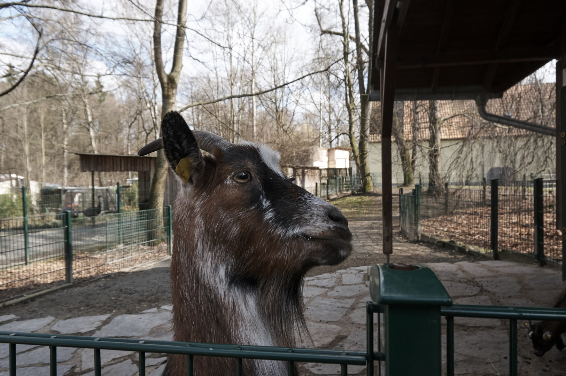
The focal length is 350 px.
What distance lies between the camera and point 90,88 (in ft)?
76.1

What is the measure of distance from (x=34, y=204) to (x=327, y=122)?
16.2 meters

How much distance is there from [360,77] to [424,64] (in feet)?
36.7

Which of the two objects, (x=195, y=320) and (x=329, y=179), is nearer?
(x=195, y=320)

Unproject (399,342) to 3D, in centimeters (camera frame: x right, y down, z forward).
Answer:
(29, 38, 87)

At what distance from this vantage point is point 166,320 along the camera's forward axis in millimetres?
4324

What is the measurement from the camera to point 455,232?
29.3 feet

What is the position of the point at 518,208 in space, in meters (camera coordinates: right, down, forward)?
(4.78, 0.41, 7.12)

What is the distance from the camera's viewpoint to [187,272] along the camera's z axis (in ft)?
5.71

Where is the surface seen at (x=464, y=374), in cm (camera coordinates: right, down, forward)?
(141, 145, 273)

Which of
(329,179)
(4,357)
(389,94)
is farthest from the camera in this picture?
(329,179)

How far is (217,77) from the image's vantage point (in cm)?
2295

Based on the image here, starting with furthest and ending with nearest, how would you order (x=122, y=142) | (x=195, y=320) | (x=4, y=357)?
1. (x=122, y=142)
2. (x=4, y=357)
3. (x=195, y=320)

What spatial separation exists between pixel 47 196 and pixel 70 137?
13173 millimetres

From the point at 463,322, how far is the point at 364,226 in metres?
8.25

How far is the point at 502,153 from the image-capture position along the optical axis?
924 centimetres

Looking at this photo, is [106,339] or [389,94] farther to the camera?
[389,94]

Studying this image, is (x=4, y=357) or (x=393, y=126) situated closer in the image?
(x=4, y=357)

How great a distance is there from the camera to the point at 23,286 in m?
6.25

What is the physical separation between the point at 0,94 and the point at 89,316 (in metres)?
4.10

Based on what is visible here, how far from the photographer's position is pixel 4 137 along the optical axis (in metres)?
24.0

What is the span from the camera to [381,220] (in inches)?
507

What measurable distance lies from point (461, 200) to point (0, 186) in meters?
23.1
